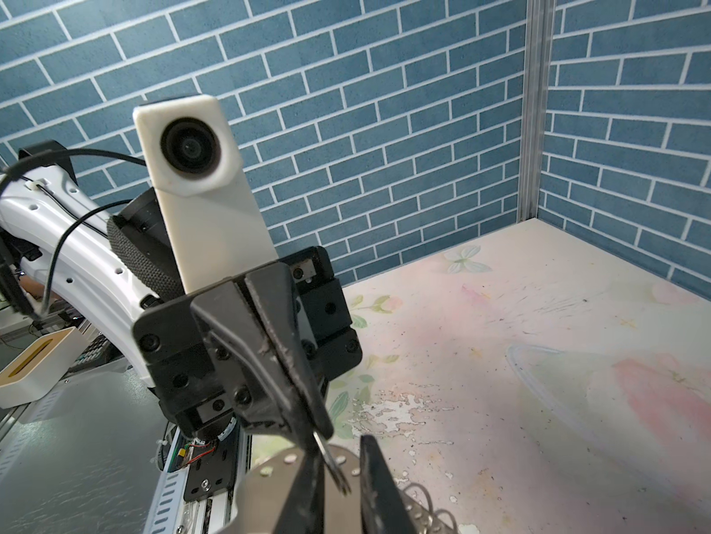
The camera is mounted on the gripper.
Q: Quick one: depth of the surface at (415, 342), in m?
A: The camera is 0.530 m from the surface at (415, 342).
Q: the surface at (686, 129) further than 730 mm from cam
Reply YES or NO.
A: NO
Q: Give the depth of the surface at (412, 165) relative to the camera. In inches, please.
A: Around 27.2 in.
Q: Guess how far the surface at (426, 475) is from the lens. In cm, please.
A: The depth is 35.8 cm.
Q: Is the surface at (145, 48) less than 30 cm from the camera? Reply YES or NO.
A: NO
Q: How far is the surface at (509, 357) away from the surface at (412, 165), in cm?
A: roughly 42.0 cm
